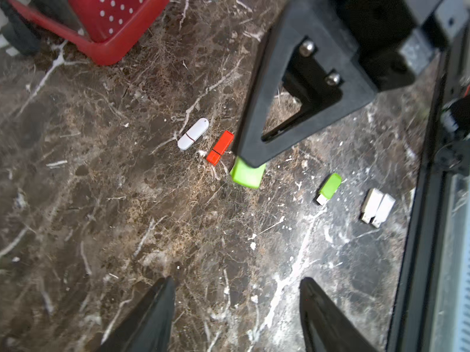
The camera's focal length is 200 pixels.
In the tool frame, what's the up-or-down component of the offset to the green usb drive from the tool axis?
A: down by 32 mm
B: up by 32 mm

B: up by 32 mm

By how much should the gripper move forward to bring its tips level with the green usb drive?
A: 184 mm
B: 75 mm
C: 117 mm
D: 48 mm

D: 48 mm

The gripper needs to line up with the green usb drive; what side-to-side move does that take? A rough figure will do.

Right by 7 mm

